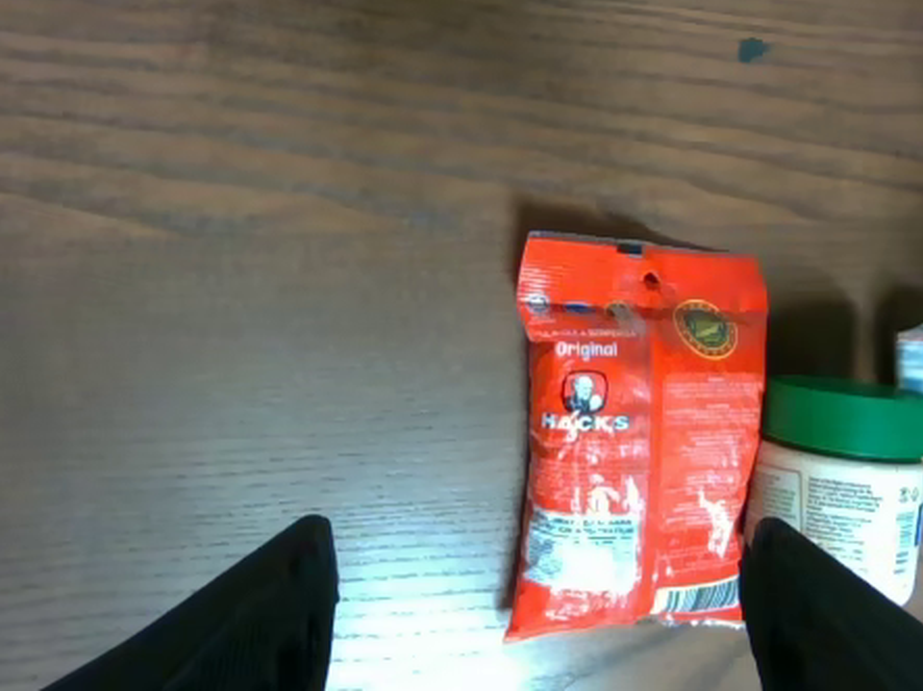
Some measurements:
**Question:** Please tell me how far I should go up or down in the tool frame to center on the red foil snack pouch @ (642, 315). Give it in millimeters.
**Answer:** Down by 44 millimeters

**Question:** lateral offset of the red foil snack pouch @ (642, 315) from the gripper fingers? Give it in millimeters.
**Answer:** Right by 42 millimeters

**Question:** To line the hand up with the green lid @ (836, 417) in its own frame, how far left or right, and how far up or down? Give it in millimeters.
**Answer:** Right by 114 millimeters and down by 74 millimeters

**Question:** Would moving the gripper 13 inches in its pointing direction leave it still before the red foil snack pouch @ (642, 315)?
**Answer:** No

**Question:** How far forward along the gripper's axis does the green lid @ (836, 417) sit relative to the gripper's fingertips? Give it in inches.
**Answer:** About 5.6 inches

